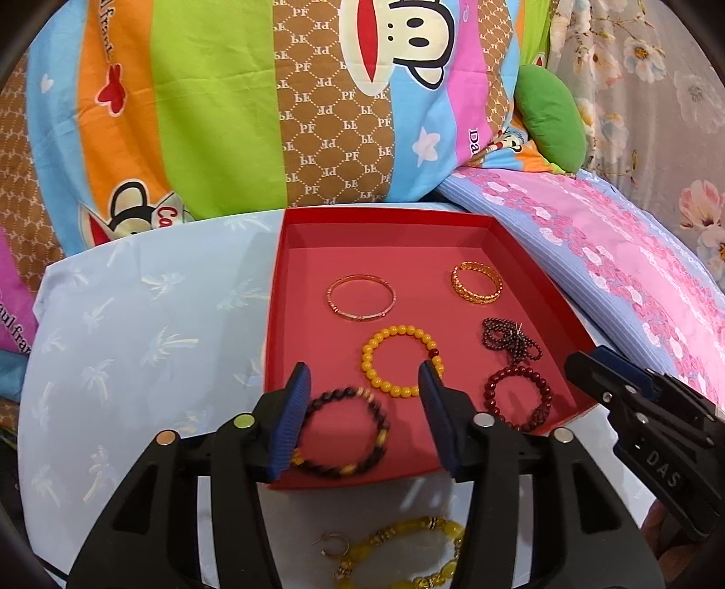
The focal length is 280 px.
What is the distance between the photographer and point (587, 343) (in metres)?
0.171

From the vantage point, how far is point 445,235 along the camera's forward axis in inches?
12.18

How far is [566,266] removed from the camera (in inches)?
10.65

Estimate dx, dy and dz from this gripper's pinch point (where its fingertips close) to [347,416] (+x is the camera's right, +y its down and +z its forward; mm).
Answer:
(-10, 45, 39)

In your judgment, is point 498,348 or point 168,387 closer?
point 168,387

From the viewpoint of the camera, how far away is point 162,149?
8.64 inches

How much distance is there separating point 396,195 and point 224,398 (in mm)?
337

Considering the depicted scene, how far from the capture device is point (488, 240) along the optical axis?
31.2 centimetres

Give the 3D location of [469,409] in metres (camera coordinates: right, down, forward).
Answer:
(0.036, 0.039, 0.083)

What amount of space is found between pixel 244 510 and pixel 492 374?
0.649 ft

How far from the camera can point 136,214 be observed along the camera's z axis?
0.823ft

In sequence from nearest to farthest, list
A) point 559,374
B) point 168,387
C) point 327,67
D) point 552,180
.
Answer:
1. point 168,387
2. point 559,374
3. point 327,67
4. point 552,180

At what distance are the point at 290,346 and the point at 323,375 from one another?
36 millimetres

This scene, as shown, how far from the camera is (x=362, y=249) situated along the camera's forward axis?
299 mm

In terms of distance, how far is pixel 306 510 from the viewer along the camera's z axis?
12.3 cm

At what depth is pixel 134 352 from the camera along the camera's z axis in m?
0.180

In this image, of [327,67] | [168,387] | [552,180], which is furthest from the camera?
[552,180]

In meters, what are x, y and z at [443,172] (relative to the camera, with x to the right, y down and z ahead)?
(0.127, -0.190, 0.396)

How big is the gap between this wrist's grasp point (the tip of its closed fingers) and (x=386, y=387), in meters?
0.062

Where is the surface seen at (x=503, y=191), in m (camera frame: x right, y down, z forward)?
(0.233, -0.170, 0.397)

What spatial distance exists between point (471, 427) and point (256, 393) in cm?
15.1

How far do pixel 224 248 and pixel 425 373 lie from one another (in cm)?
25.6

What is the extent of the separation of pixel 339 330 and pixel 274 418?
5.57 inches

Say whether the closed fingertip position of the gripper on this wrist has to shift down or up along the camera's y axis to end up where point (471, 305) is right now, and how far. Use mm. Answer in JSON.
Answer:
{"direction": "up", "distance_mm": 24}

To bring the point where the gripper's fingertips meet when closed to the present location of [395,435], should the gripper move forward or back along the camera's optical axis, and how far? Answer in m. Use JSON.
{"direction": "forward", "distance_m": 0.032}

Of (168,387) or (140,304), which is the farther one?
(140,304)

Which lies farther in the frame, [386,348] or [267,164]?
[267,164]
